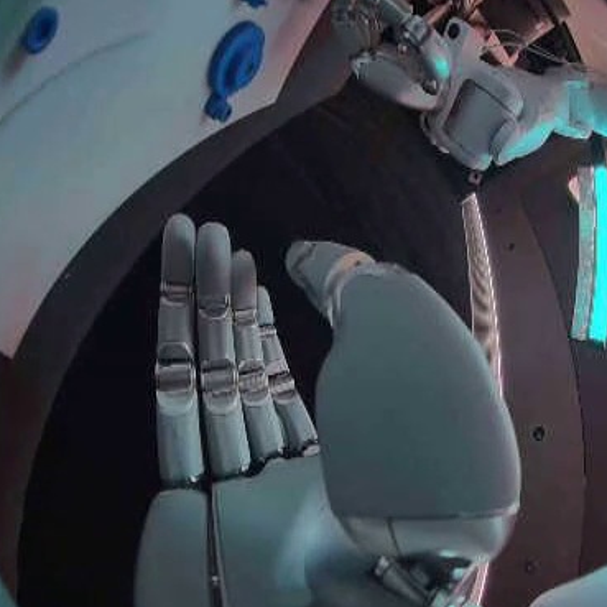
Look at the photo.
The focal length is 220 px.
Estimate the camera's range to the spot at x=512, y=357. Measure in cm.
119 cm
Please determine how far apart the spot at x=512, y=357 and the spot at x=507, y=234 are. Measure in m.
1.09 m
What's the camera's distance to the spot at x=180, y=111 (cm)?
14 cm
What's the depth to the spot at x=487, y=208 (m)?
1.94 m
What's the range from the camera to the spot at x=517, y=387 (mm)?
1067 mm
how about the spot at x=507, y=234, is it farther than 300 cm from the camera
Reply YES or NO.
NO
